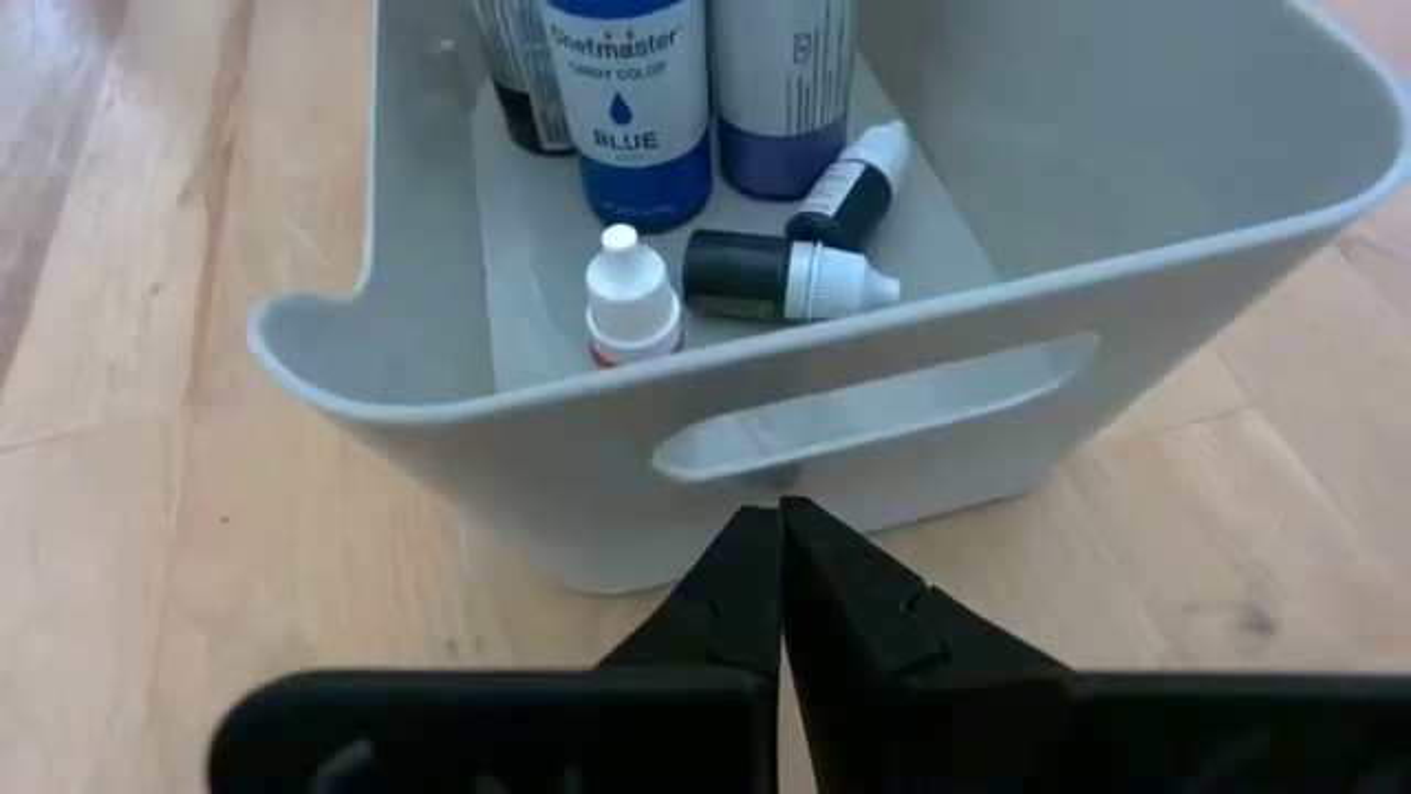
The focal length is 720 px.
What's the actual width across the small white-capped bottle at pixel column 845, row 208?
Answer: That'd be about 0.017m.
Which object, the small white-capped bottle at pixel column 845, row 208 or the white cap at pixel column 633, row 305, has more distance to the camera?
Answer: The small white-capped bottle is more distant.
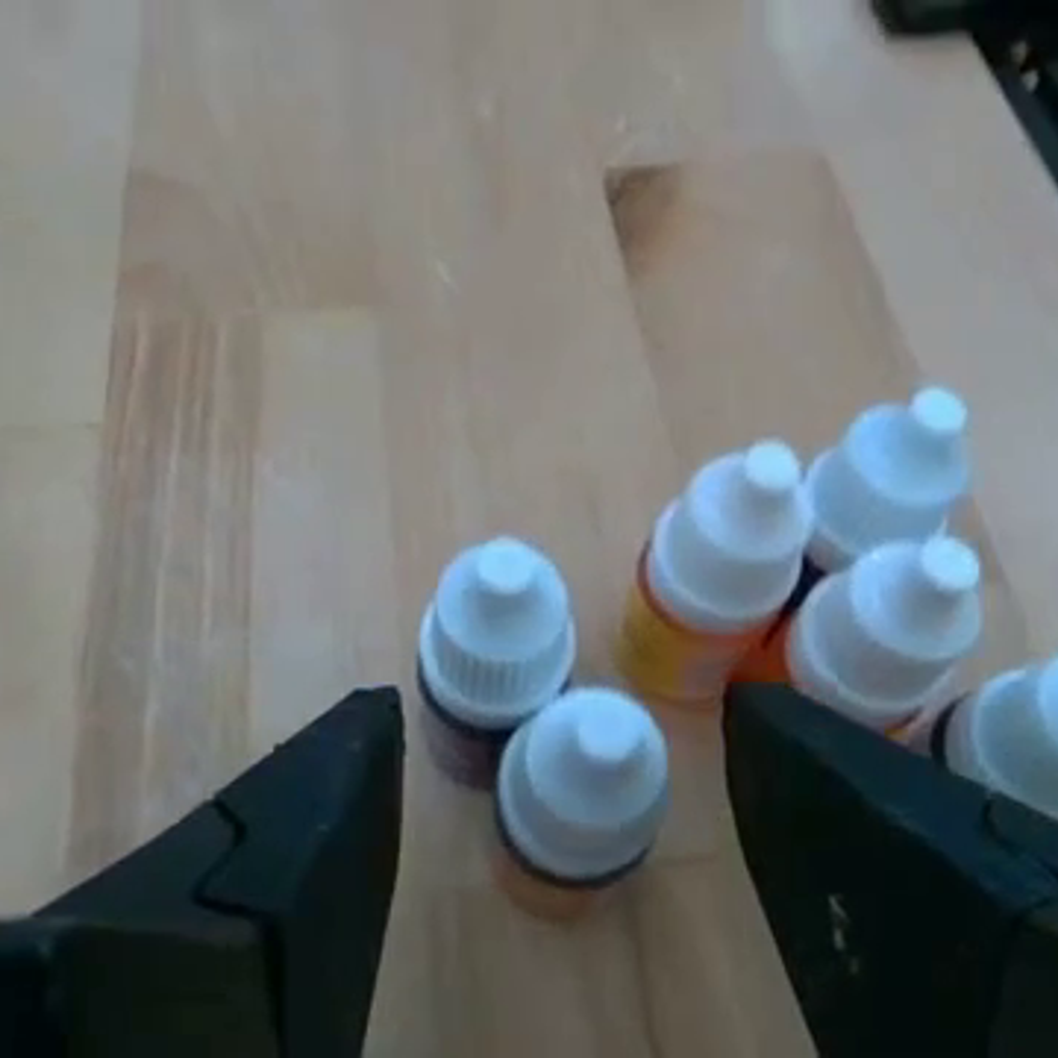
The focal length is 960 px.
What's the actual width across the white cap at pixel column 583, row 792?
Answer: That'd be about 0.017m.
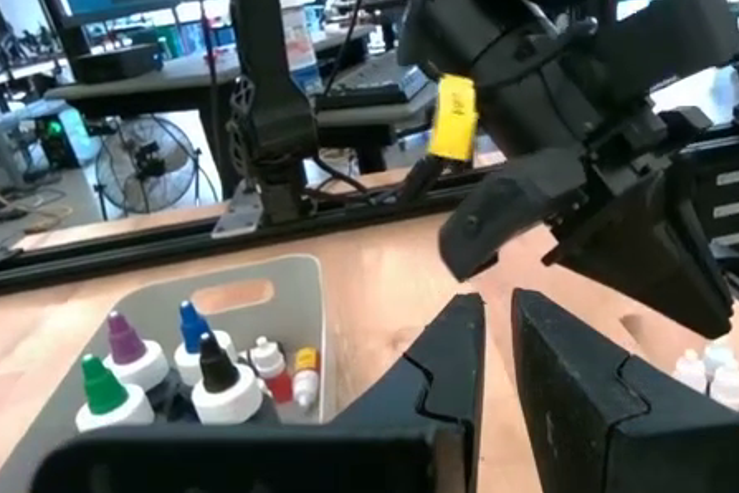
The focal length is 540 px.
What's the actual width across the yellow label at pixel column 458, row 114?
Answer: That'd be about 0.017m.
